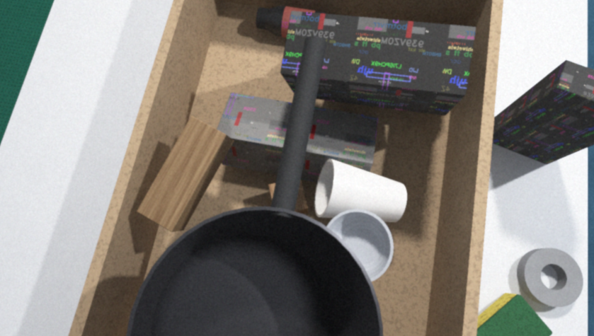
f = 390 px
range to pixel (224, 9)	24.2 in.
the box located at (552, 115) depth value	17.0 in.
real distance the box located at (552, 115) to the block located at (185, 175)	16.3 in.
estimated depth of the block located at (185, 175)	16.9 in.
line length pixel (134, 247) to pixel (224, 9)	15.2 in.
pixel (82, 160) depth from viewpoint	22.2 in.
